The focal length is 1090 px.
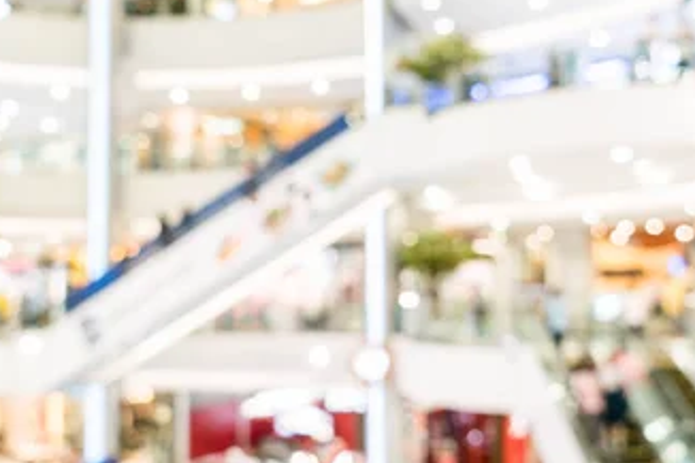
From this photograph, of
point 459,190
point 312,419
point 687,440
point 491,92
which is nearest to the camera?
point 687,440

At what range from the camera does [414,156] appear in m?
14.5

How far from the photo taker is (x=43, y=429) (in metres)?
24.3

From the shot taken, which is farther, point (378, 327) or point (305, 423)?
point (305, 423)

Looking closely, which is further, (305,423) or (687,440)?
(305,423)

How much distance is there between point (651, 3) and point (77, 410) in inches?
594

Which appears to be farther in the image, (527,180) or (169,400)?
(169,400)

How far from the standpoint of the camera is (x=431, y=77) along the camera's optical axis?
47.9ft

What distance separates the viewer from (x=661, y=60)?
1257cm

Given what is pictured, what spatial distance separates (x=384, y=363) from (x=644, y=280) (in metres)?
6.06

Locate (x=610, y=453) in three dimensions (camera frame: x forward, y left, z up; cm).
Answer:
(1050, -255, -215)

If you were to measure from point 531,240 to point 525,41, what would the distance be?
388cm

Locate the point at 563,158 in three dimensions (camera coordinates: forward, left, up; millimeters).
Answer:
(13417, -2673, 895)

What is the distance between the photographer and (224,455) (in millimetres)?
21693

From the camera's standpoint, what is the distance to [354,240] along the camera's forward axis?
2138 cm

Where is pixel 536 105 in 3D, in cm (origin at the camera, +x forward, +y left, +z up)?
(1298, -225, 150)

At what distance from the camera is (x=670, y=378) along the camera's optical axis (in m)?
11.8

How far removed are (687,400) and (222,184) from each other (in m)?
11.1

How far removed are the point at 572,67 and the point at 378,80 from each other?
5.49m

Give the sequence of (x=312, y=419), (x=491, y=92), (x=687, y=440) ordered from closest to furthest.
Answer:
(x=687, y=440) → (x=491, y=92) → (x=312, y=419)

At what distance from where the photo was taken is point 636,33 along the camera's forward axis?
1720 cm

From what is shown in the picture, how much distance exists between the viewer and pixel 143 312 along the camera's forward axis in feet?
52.5

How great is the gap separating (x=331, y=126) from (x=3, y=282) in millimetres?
8385
